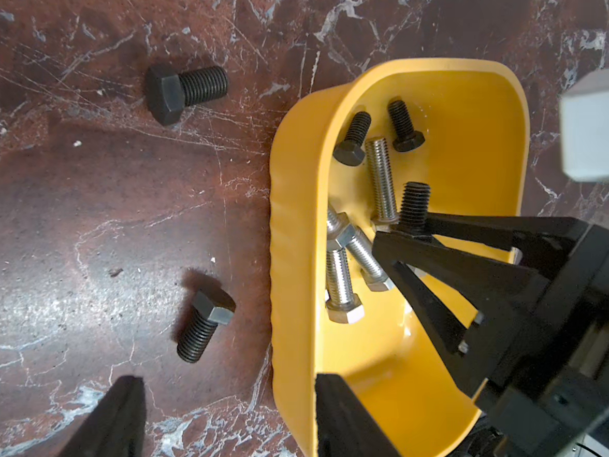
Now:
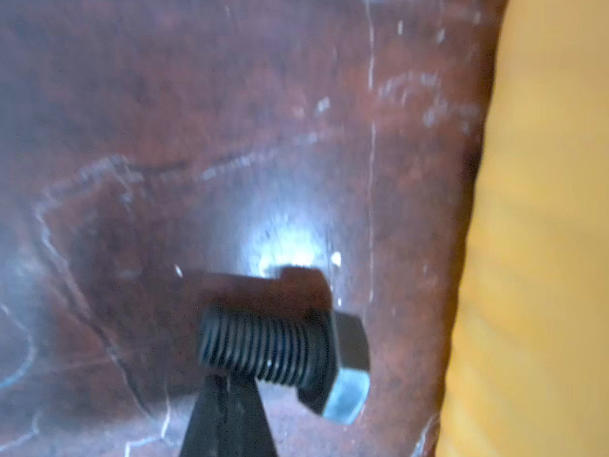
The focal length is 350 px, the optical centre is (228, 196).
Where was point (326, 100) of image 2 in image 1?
[203, 190]
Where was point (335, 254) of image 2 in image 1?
[212, 257]
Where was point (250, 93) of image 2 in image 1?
[170, 189]
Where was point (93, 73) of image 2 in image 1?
[104, 185]
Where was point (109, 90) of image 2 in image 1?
[110, 192]
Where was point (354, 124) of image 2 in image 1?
[215, 199]
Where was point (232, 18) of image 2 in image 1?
[161, 161]
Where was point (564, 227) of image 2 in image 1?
[286, 237]
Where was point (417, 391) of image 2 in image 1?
[260, 327]
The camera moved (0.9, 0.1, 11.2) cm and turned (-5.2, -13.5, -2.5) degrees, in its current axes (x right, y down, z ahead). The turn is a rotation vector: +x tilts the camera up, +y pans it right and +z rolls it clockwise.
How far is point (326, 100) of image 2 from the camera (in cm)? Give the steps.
In image 1: (203, 190)
Lens distortion: small
Without the rotation = (203, 190) rotated by (5.2, 13.5, 2.5) degrees = (287, 158)
Shift in y = 158 - 100 = 58 px
Pixels from centre = 158 - 196 = -38 px
Depth = (focal length * move down - pixels from centre * move ahead) / shift = (350 * 0.1 - (-38) * 11.2) / 58 = (35 - (-425.6)) / 58 = 460.6 / 58 = 7.9 cm
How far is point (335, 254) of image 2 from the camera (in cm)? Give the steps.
In image 1: (212, 257)
Lens distortion: small
Without the rotation = (212, 257) rotated by (5.2, 13.5, 2.5) degrees = (293, 226)
Shift in x = 293 - 335 = -42 px
Pixels from centre = 293 - 228 = 65 px
Depth = (focal length * move right - pixels from centre * move ahead) / shift = (350 * 0.9 - 65 * 11.2) / (-42) = (315 - 728) / (-42) = -413 / (-42) = 9.8 cm
